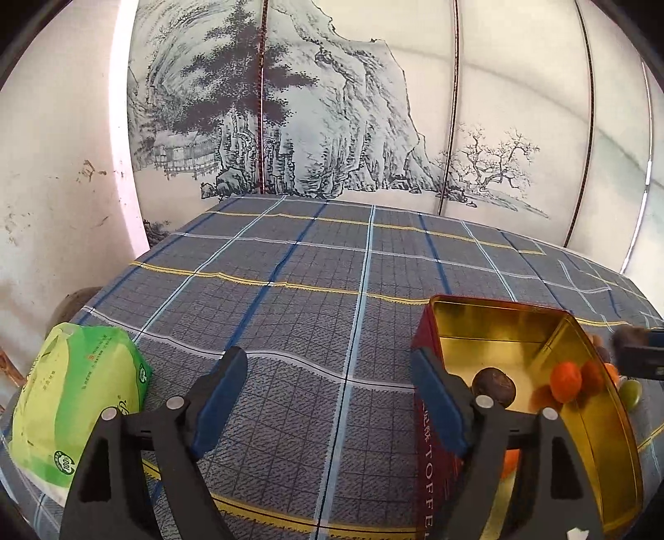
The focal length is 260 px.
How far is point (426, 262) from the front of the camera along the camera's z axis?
13.53 inches

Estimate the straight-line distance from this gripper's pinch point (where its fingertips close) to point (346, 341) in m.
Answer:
0.09

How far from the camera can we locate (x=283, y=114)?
21.21 inches

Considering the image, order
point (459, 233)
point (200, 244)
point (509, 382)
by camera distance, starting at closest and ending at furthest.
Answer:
point (509, 382) < point (200, 244) < point (459, 233)

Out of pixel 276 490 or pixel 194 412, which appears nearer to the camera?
pixel 194 412

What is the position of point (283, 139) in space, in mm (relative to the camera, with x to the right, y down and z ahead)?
(-120, -365, 578)

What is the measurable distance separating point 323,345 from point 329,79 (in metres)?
0.61

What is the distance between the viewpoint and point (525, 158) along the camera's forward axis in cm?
50.0

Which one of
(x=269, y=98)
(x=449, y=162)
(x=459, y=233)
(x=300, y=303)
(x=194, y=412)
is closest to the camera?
(x=194, y=412)

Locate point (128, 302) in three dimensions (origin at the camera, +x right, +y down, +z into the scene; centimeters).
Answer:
(-24.2, 2.5, 23.5)

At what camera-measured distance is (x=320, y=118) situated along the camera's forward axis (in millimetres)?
543

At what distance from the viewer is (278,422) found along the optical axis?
139 millimetres

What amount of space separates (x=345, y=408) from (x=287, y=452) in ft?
0.17

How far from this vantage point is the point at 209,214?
0.47 meters

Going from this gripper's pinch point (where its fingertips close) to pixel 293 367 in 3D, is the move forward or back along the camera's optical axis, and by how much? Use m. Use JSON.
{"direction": "forward", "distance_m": 0.043}

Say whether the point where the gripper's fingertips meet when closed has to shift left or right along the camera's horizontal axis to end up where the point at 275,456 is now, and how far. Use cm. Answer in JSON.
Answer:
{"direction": "left", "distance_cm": 3.2}

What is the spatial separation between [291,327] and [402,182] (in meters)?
0.55

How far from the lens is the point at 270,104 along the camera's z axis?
0.52 meters

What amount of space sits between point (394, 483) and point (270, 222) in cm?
42.2

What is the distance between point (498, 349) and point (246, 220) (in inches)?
17.28

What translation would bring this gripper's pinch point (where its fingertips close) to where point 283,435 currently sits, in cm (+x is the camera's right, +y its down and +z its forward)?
(-2.8, 5.9, 0.4)

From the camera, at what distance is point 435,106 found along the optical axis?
49.7cm

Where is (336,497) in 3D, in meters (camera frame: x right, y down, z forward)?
(0.004, 0.124, 0.109)

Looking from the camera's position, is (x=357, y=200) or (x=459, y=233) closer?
(x=459, y=233)

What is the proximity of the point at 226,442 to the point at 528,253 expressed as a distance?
22.84 inches

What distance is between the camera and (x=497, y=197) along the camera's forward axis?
1.922 feet

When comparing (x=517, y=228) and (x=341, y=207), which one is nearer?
(x=341, y=207)
